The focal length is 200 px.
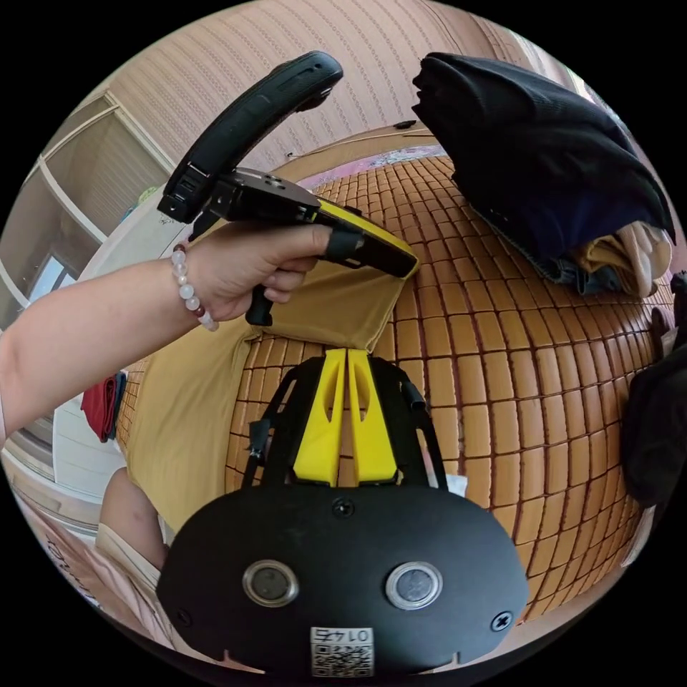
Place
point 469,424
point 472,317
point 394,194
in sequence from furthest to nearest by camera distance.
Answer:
point 394,194 > point 472,317 > point 469,424

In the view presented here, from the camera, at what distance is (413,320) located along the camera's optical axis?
16.6 centimetres

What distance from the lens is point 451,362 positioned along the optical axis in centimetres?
13.9

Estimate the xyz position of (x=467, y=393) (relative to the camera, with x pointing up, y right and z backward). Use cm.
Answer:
(-3.0, 8.8, -12.6)

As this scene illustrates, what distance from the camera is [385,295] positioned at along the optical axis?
7.36 inches

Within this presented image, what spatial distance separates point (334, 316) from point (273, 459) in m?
0.16

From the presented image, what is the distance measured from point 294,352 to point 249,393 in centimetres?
6.9

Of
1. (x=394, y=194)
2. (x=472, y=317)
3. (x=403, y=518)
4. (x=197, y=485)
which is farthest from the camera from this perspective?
(x=394, y=194)

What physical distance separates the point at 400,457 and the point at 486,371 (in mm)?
110

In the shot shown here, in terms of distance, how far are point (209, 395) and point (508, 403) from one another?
0.32 m

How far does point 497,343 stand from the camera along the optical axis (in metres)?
0.13

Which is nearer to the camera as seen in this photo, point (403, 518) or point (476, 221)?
point (403, 518)

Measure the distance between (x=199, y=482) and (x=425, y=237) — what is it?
406 millimetres

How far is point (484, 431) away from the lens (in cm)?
11.0

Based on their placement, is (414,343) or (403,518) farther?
(414,343)

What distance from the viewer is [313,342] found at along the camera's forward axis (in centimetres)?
19.4

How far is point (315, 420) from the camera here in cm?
7.5

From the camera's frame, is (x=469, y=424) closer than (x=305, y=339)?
Yes

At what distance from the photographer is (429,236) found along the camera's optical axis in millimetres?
205

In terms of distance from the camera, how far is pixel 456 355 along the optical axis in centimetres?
13.9

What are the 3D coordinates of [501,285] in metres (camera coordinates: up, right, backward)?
(0.060, 0.145, -0.146)

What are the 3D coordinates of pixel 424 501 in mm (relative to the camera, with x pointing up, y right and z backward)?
(-41, 22, -43)

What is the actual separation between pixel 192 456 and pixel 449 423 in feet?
0.98
